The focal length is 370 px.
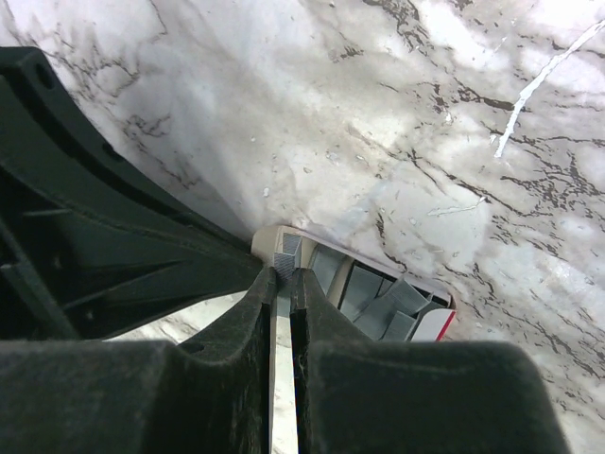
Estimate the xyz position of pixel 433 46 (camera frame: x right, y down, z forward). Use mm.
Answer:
(40, -56, 115)

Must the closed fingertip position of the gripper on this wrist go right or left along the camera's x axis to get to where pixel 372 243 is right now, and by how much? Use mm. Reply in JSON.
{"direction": "right", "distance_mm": 35}

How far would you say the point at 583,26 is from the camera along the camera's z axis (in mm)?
98

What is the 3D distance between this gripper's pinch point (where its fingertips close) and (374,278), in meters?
0.04

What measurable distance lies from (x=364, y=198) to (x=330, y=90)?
42mm

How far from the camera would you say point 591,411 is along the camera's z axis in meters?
0.14

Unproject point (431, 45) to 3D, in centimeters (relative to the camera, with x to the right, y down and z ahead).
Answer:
(4.0, -5.7, 11.5)

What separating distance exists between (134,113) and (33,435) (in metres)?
0.18

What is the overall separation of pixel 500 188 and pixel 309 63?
7.9 centimetres

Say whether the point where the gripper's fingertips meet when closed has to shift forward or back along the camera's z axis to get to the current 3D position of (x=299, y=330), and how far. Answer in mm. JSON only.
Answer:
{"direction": "back", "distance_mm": 62}

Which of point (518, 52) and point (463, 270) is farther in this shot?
point (463, 270)

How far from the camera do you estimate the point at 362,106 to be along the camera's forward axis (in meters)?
0.13

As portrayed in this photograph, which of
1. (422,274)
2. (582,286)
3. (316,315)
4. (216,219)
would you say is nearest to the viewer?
(316,315)

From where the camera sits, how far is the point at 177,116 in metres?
0.17

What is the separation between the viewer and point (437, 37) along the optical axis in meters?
0.11

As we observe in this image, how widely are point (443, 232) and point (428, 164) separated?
0.03m

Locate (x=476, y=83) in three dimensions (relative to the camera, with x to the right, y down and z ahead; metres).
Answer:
(0.053, -0.044, 0.113)

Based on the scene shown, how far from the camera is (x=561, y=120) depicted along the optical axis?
0.11m

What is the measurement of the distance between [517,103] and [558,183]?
2.8 centimetres

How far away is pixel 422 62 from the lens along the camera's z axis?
0.12m

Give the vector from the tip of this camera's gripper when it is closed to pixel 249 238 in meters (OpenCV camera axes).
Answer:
(-0.020, -0.013, 0.032)

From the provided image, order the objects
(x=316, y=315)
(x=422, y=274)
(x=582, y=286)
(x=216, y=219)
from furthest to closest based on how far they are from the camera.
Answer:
(x=216, y=219), (x=422, y=274), (x=582, y=286), (x=316, y=315)

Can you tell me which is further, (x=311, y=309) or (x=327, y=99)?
(x=327, y=99)

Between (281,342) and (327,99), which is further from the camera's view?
(281,342)

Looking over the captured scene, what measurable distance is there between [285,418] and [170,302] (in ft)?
0.38

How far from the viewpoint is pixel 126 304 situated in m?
0.16

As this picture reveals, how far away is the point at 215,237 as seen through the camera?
16.0cm
